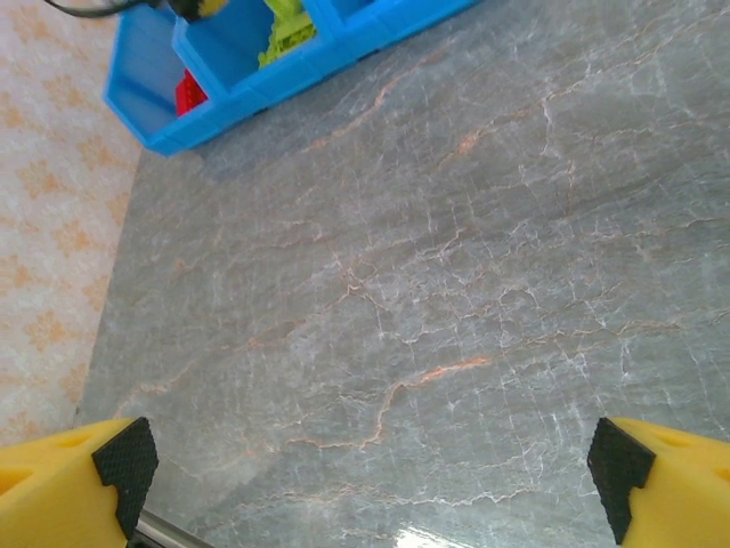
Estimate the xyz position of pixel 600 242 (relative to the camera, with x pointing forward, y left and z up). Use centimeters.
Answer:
(27.9, -14.5, 1.7)

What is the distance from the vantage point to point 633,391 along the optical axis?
250 mm

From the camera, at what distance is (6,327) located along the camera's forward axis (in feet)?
1.998

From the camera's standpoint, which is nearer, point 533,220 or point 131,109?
point 533,220

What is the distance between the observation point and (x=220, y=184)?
53.7 cm

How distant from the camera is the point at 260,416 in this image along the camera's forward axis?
16.13 inches

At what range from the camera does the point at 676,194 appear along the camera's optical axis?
0.856 ft

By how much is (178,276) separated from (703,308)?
20.21 inches

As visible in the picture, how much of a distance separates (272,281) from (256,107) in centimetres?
19.3

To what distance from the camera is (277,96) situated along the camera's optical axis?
0.466m

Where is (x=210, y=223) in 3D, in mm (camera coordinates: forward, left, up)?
(529, 189, 56)

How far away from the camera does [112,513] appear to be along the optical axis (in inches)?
3.14

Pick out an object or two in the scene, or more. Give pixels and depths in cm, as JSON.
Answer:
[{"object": "tray", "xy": [148, 69], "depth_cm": 56.5}]

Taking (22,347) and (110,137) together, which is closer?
(22,347)

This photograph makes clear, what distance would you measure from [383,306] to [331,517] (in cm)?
16.8

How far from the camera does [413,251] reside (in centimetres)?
35.7

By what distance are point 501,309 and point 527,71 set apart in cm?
18.3

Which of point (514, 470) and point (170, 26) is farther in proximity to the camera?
point (170, 26)
